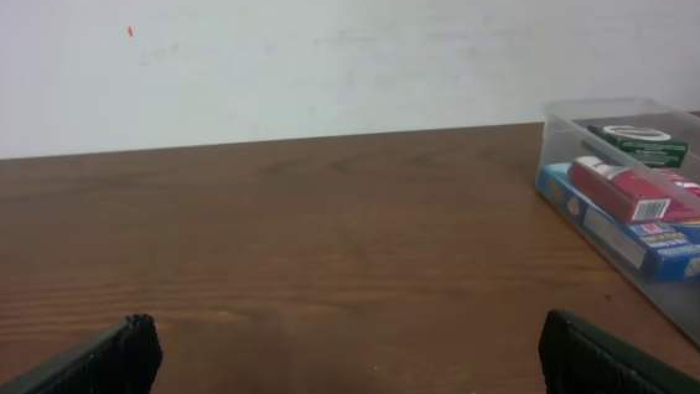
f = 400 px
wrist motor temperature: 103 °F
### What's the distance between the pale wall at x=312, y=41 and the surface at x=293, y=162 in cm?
Best guess: 17.0 cm.

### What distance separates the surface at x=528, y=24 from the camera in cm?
Roughly 57.3 cm.

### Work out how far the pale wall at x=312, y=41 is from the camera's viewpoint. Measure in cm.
It's roughly 54.8 cm from the lens.

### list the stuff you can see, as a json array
["brown wooden table", "pale wall", "clear plastic bin", "dark green box", "red boxes", "blue box", "black gripper fingers"]

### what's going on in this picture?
a mostly empty brown wooden table in front of a pale wall, with a clear plastic bin of small colorful boxes at the right and two dark gripper fingers at the bottom.

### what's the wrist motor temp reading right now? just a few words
103 °f

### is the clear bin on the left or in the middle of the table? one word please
right

